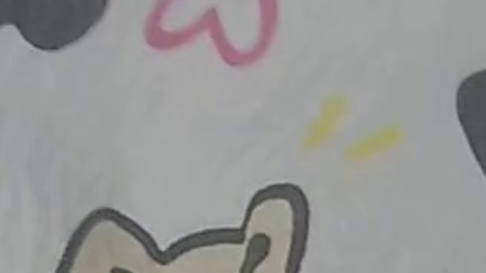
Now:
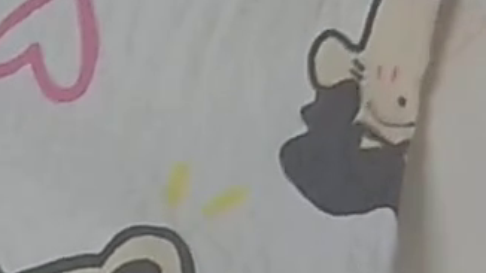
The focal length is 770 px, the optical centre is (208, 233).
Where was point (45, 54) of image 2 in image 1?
moved
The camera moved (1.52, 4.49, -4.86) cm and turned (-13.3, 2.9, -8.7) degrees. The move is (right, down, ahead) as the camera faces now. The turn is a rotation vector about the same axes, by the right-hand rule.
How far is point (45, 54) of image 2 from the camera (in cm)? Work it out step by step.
In image 1: it moved, so can't triangulate
Estimated depth ≈ 10.8 cm
